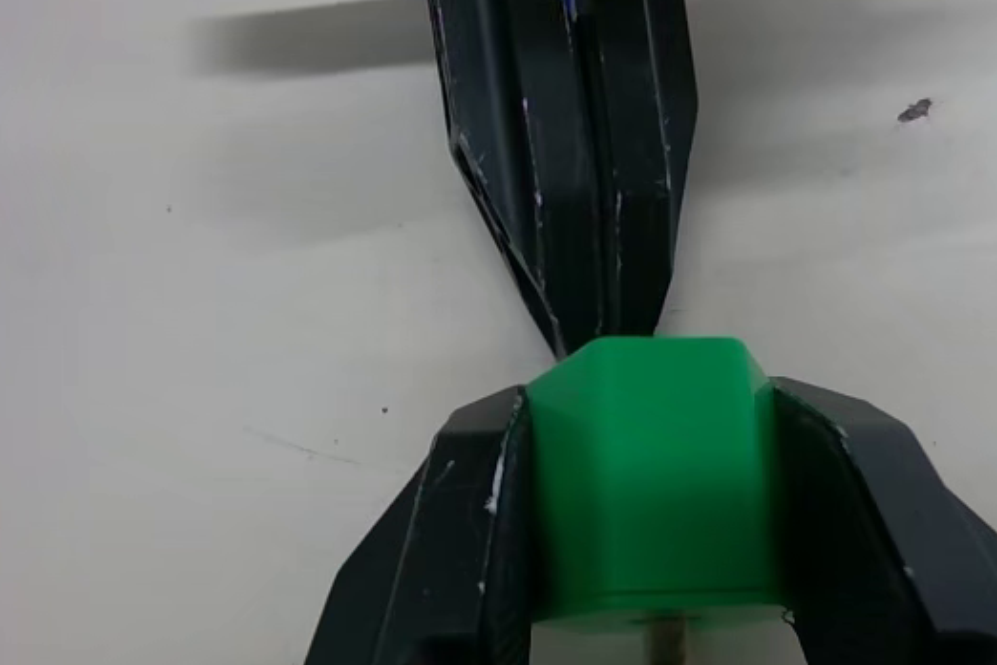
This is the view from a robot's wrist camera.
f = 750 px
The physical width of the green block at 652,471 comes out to 1 inch.
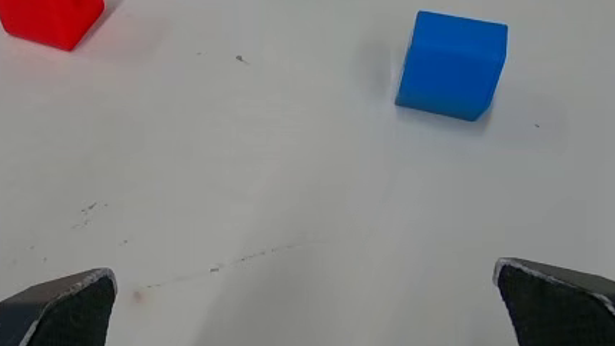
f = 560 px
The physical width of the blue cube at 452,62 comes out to 1 inch.
